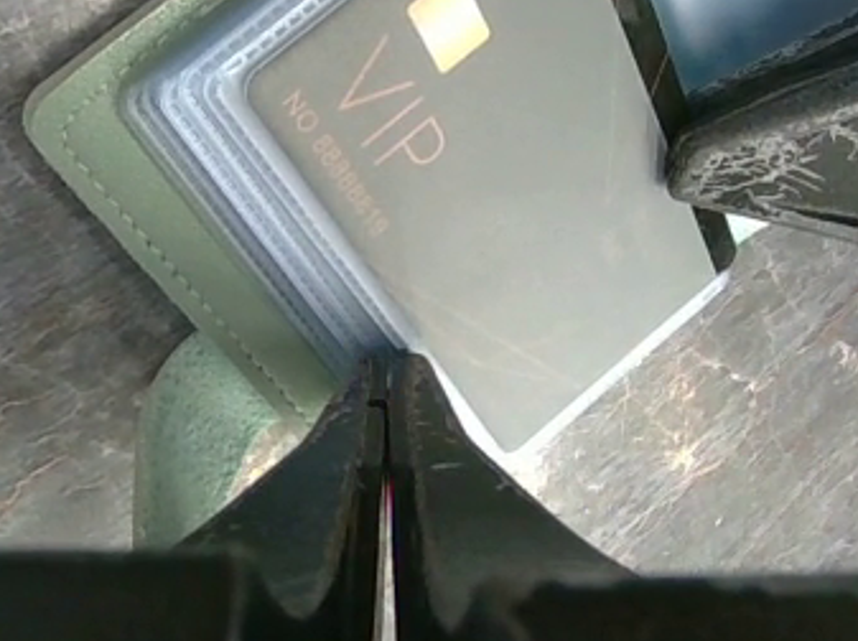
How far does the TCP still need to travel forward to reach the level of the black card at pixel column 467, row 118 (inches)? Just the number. 0.7
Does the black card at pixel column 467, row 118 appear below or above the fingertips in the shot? above
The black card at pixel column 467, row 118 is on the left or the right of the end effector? right
